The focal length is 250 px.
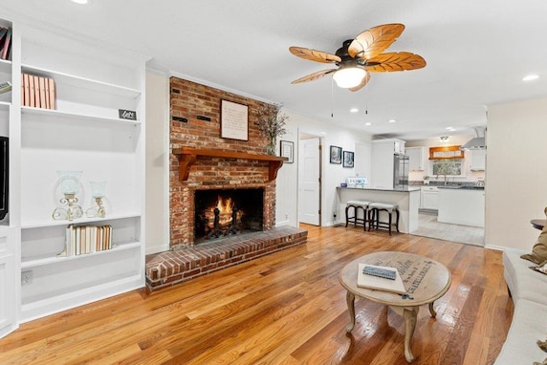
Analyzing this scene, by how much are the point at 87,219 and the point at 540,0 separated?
399 centimetres

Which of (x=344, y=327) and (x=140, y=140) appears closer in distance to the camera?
(x=344, y=327)

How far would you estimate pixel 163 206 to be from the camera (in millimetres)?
3217

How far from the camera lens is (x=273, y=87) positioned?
3655mm

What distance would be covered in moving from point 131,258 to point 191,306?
3.27ft

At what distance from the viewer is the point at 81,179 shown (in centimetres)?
249

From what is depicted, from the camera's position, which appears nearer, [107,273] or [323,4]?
[323,4]

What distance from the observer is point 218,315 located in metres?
2.24

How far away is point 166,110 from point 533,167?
5.51 meters

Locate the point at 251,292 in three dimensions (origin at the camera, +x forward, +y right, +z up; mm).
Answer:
(2649, -226, -1139)

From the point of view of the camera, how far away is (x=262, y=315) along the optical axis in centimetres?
225

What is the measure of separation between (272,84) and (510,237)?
4555 mm

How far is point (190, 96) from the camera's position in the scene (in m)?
3.31

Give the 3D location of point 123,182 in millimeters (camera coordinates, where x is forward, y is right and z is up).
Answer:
(2765, -1656, 10)

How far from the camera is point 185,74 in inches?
124

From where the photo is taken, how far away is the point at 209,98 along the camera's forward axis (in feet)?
11.5

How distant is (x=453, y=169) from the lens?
789 centimetres

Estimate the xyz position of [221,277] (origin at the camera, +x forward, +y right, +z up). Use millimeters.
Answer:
(3006, -618, -1117)

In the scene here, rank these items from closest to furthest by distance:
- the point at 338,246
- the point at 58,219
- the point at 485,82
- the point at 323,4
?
the point at 323,4
the point at 58,219
the point at 485,82
the point at 338,246

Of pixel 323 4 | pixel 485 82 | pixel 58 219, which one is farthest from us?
pixel 485 82

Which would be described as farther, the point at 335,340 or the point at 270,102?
the point at 270,102

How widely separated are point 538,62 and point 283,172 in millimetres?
3624

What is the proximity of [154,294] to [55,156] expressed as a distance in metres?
1.64
